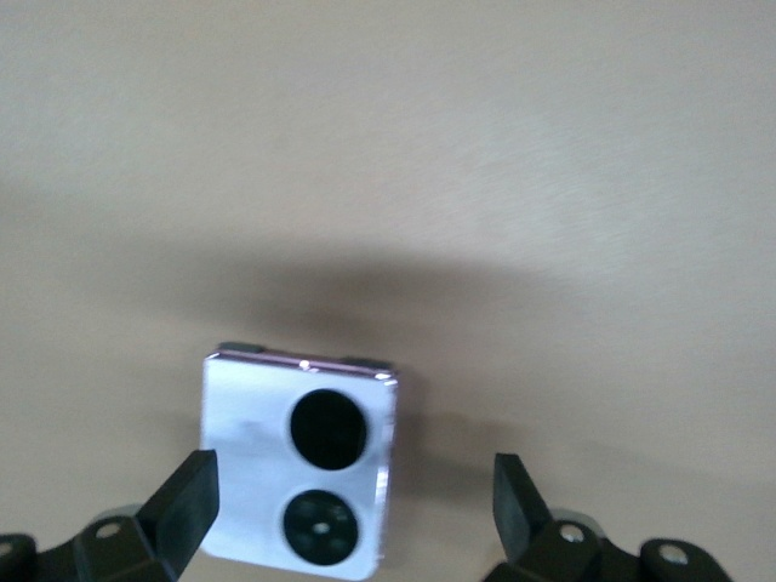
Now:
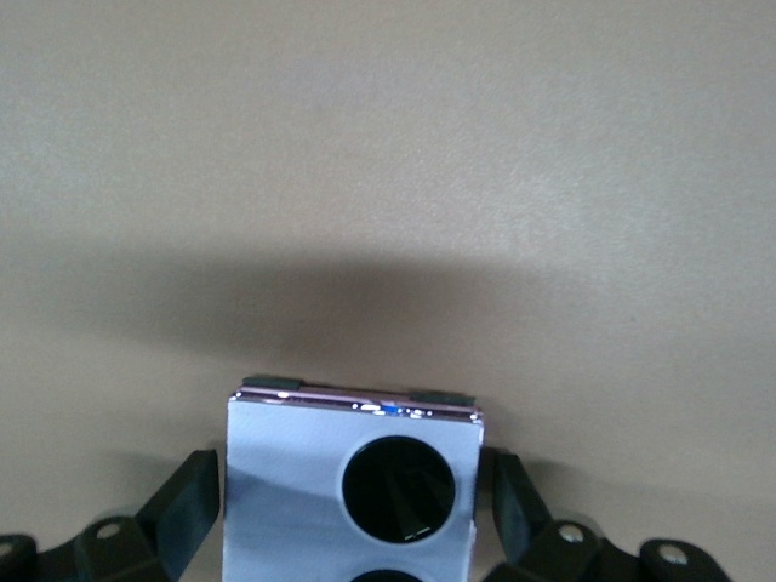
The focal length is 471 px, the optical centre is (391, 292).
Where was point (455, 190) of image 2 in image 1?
[379, 204]
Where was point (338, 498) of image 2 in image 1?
[283, 435]
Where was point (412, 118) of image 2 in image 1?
[347, 147]
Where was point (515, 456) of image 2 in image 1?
on the gripper
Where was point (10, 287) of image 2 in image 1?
[49, 272]
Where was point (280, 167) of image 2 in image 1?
[248, 184]
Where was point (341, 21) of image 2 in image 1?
[294, 72]
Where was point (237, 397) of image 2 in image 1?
[213, 356]
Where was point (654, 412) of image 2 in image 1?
[533, 381]
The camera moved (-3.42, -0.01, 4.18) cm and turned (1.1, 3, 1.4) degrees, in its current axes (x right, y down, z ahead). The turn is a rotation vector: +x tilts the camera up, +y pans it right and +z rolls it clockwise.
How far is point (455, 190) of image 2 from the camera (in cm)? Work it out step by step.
Match in image 1: (379, 204)
Lens distortion: small
With the camera's turn undone = (379, 204) rotated by (-1.1, -3, -1.4) degrees = (352, 214)
Disparity in x = 352 - 455 = -103 px
Pixels from centre = 352 - 391 = -39 px
Depth = (focal length * move right - pixels from centre * move ahead) / disparity = (471 * (-3.42) - (-39) * 4.18) / (-103) = (-1610.82 - (-163.02)) / (-103) = -1447.8 / (-103) = 14.1 cm
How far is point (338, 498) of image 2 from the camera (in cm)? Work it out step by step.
Match in image 1: (283, 435)
Lens distortion: small
With the camera's turn undone = (283, 435) rotated by (-1.1, -3, -1.4) degrees = (260, 450)
Disparity in x = 260 - 338 = -78 px
Pixels from centre = 260 - 391 = -131 px
Depth = (focal length * move right - pixels from centre * move ahead) / disparity = (471 * (-3.42) - (-131) * 4.18) / (-78) = (-1610.82 - (-547.58)) / (-78) = -1063.24 / (-78) = 13.6 cm
